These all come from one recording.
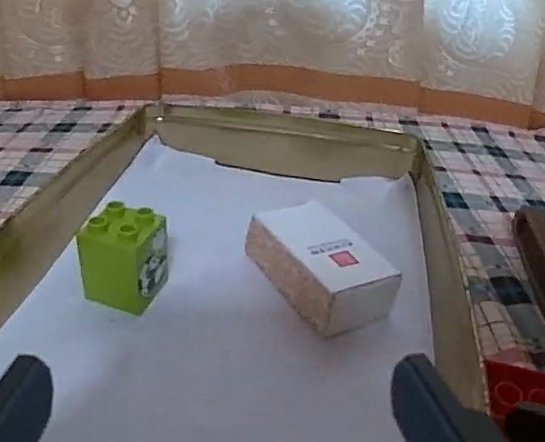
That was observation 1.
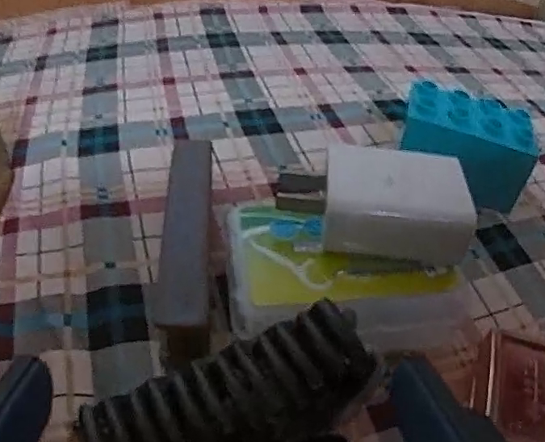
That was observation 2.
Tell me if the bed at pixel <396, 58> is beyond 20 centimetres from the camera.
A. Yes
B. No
A
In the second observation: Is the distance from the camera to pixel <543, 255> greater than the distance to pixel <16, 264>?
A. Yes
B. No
A
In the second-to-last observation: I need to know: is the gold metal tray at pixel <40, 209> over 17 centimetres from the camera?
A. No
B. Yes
B
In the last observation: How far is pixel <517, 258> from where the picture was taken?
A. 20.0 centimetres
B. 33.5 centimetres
A
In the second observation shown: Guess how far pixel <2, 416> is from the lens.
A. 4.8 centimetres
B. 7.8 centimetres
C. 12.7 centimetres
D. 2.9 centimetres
B
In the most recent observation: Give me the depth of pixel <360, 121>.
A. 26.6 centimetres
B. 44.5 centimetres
A
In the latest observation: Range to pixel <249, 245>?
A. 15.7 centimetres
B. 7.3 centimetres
A
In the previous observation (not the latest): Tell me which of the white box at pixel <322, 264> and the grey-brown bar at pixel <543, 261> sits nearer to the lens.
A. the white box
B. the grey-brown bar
A
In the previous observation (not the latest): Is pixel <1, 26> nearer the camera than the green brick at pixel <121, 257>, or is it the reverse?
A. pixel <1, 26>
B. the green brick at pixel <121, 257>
B
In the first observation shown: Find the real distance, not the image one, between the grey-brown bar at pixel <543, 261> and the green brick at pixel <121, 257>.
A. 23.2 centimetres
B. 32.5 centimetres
A
